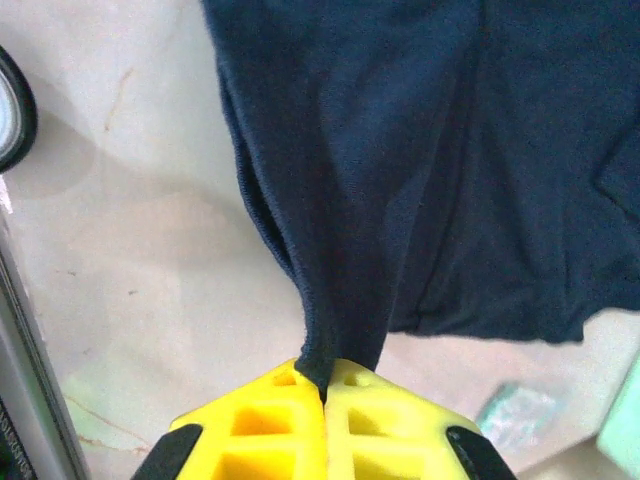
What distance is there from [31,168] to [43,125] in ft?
0.048

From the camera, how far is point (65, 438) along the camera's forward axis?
0.173m

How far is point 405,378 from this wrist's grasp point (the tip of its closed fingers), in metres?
0.180

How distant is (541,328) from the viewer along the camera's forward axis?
278 mm

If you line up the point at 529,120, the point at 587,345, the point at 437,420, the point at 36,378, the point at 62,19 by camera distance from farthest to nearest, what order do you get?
the point at 587,345 → the point at 529,120 → the point at 36,378 → the point at 62,19 → the point at 437,420

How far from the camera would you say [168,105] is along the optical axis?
0.133 m

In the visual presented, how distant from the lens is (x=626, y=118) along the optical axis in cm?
21.9

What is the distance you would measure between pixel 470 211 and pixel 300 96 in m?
0.114

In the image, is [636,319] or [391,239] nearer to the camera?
[391,239]

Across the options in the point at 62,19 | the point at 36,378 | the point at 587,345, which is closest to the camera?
the point at 62,19

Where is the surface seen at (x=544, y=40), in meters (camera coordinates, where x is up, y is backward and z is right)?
(0.092, -0.180, 0.105)

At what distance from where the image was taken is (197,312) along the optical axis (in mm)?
172

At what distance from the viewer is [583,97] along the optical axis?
8.03 inches

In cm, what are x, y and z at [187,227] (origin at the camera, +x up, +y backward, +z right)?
(0.5, -15.4, -5.1)

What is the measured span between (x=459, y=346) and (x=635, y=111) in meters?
0.172

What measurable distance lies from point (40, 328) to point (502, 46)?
0.737 feet

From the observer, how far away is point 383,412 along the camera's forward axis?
0.072 m

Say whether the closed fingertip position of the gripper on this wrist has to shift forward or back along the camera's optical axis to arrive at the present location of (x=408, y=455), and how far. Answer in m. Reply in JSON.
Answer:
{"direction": "back", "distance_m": 0.035}

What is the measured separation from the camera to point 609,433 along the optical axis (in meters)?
0.440

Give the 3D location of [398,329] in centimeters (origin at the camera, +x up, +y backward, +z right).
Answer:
(-5.2, -23.0, 4.7)

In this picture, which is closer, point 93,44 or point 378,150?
point 93,44

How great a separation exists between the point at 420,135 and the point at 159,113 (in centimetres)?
10.3

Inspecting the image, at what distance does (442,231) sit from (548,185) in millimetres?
71

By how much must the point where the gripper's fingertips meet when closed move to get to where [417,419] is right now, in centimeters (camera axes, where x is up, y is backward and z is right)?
(0.4, 2.8, 1.5)

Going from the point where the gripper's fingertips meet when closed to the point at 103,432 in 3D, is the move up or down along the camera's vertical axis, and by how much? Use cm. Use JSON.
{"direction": "down", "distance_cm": 5.6}

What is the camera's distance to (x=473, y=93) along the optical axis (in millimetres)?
179
